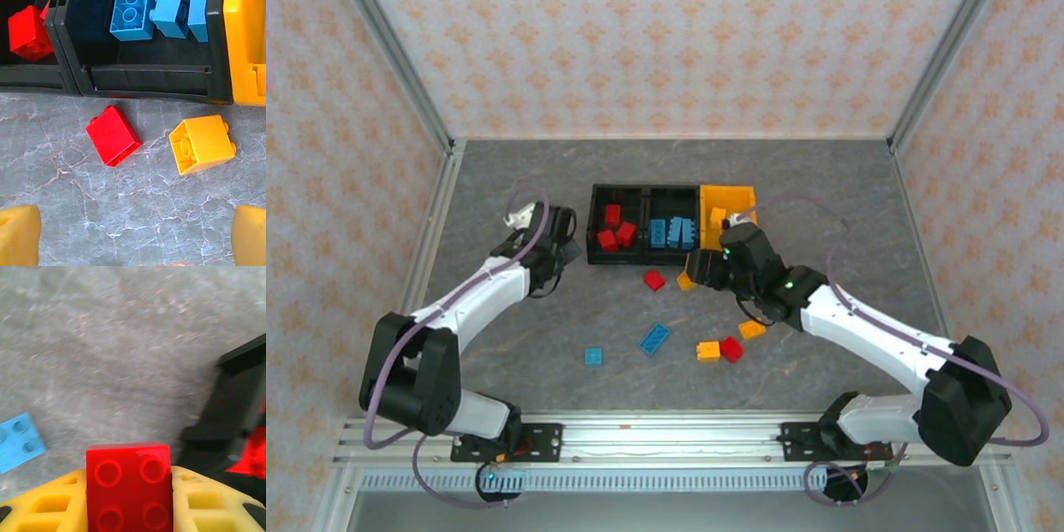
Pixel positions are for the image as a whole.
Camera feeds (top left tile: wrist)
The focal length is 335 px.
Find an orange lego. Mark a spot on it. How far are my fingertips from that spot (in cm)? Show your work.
Where the fingertips would meet: pixel (137, 222), depth ~ 9.3 cm
Orange lego: pixel (202, 144), depth ~ 22.1 cm
Ahead = object depth - fingertip depth = 22.1 - 9.3 = 12.8 cm
Right of the fingertips ~ 4.3 cm
Down from the fingertips ~ -0.4 cm
Total distance = sqrt(ahead**2 + right**2 + down**2) = sqrt(12.8**2 + 4.3**2 + (-0.4)**2) = 13.5 cm
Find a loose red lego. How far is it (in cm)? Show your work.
Location: (113, 135)
Edges: (99, 116), (126, 157)
Apparent size = sqrt((126 - 99)**2 + (157 - 116)**2) = 49 px
True size ~ 4.1 cm
Depth = focal length * true size / apparent size = 335 * 4.1 / 49 = 28.0 cm
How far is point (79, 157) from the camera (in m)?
0.294
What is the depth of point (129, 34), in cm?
27.9
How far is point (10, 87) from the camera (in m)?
0.312
